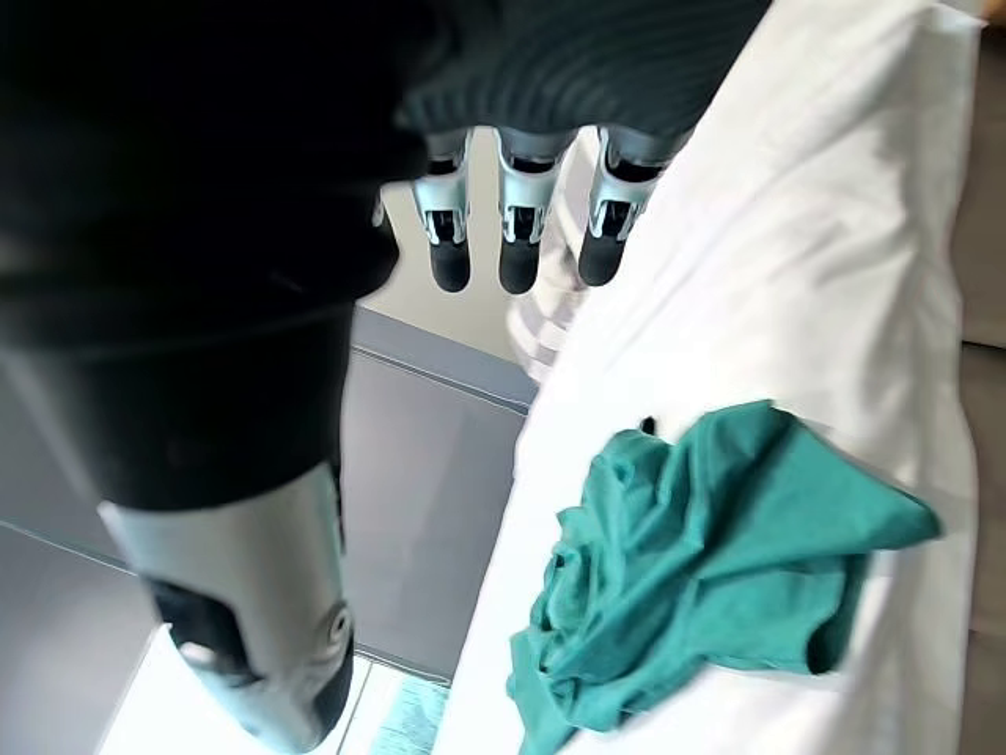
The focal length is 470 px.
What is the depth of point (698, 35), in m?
0.067
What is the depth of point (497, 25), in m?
0.058
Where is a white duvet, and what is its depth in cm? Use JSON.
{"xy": [783, 161], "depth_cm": 34.9}
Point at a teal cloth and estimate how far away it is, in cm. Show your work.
Location: (717, 549)
Edges: (673, 446), (739, 669)
Size in pixels = sqrt((739 - 673)^2 + (669 - 446)^2) = 233 px
Physical size: about 10.5 cm
Distance from the camera = focal length * physical size / size in pixels = 470 * 10.5 / 233 = 21.2 cm
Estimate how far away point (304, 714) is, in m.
0.078
